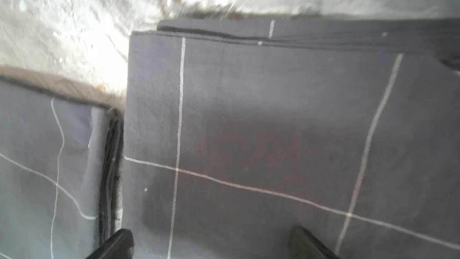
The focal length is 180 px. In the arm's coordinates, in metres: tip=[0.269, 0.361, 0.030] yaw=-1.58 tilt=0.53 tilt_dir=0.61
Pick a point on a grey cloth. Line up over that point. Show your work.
Grey cloth: pixel (281, 133)
Spot straight below the gripper: (221, 232)
Error right in the picture ≈ 0.031 m
Error up in the picture ≈ 0.053 m
Picture right, in the arm's axes = (cos(yaw), sin(yaw)) = (cos(-1.58), sin(-1.58)) = (-0.009, -1.000)
Picture up, in the arm's axes = (-sin(yaw), cos(yaw)) = (1.000, -0.009)
Move = error right · picture right + error up · picture up = 0.031 · (-0.009, -1.000) + 0.053 · (1.000, -0.009) = (0.053, -0.031) m
New position = tip + move = (0.269, 0.361) + (0.053, -0.031) = (0.322, 0.330) m
Distance to move = √(0.053² + (-0.031)²) = 0.061 m
Already lined up (within 0.02 m)? 0.061 ≥ 0.02, so no
